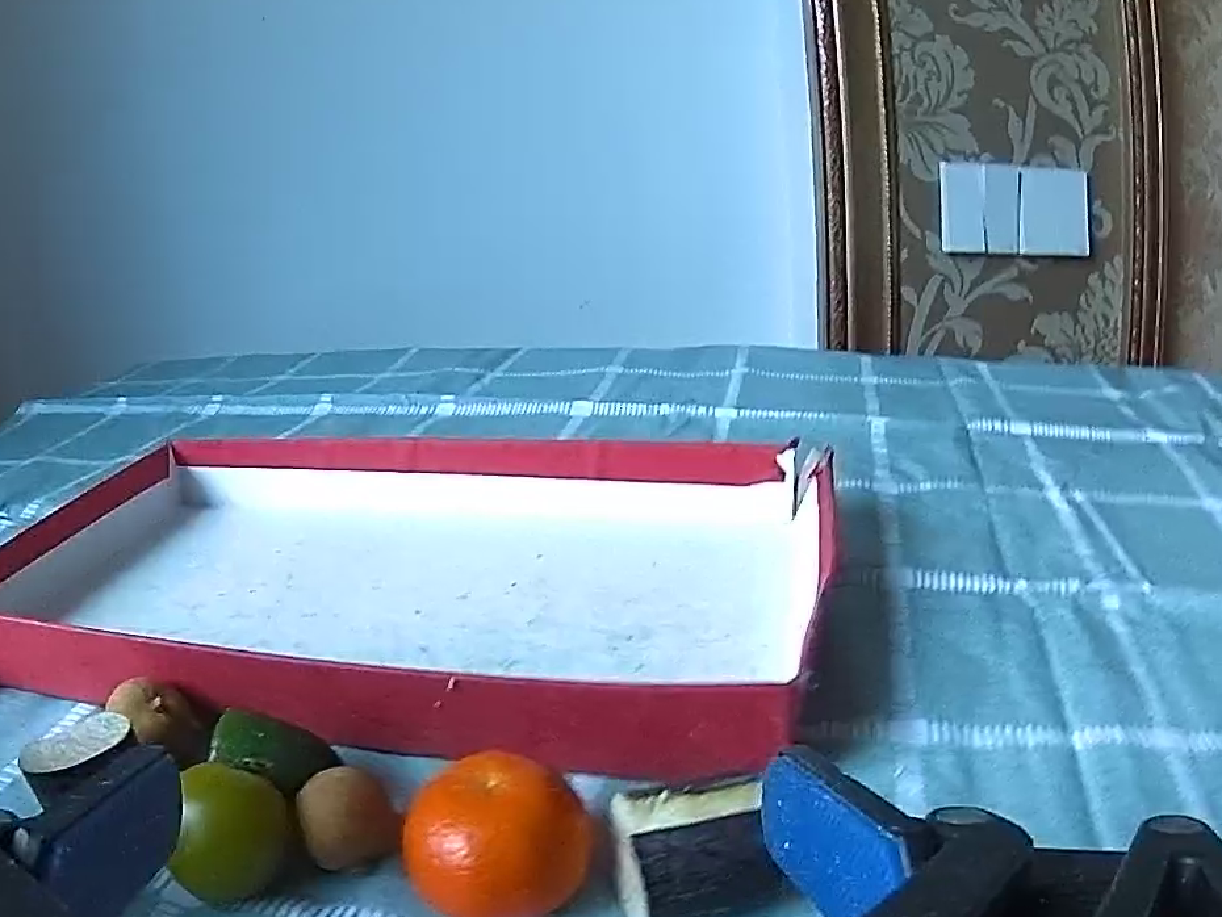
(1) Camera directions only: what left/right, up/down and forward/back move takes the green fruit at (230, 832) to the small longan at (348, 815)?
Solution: Right 1.1 inches, up 0.1 inches and forward 0.5 inches
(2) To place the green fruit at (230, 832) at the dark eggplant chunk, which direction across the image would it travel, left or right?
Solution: Right
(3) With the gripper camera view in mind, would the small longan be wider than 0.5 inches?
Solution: Yes
